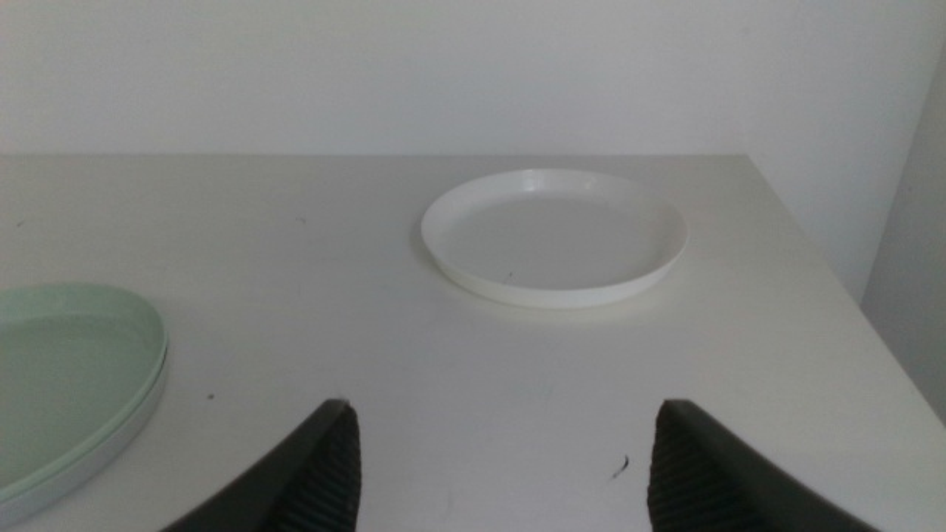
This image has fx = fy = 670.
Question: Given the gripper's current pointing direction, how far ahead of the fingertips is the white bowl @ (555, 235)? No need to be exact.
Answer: 0.37 metres from the fingertips.

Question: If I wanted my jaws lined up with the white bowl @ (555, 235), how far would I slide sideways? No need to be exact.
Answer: I'd say 0.05 metres right.

